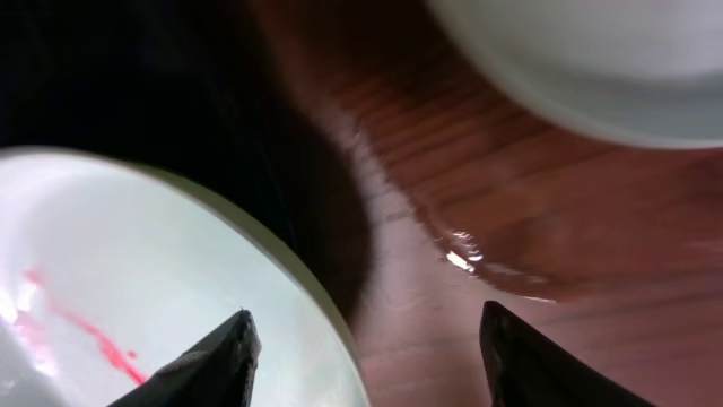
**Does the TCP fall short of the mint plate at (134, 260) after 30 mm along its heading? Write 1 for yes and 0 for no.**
1

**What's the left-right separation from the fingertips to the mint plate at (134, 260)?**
94 mm to the left

